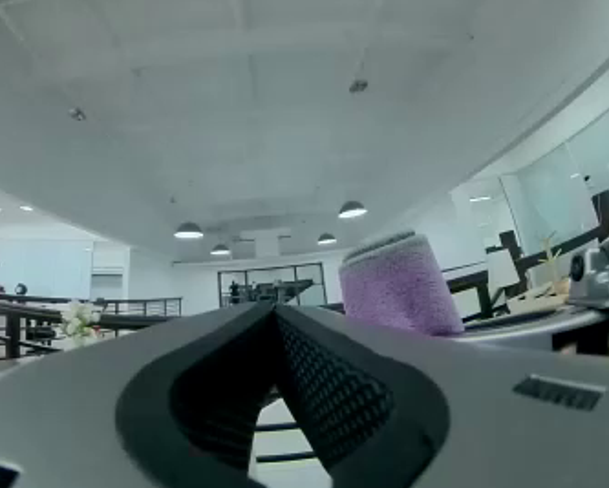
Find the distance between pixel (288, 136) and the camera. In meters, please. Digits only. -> 4.222
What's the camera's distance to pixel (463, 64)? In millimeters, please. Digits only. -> 2920
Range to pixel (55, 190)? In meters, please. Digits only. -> 2.990
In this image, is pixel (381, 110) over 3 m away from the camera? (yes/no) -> Yes.
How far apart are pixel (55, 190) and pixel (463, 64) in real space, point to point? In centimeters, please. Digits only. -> 593.2
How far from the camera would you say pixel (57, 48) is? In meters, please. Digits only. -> 1.726
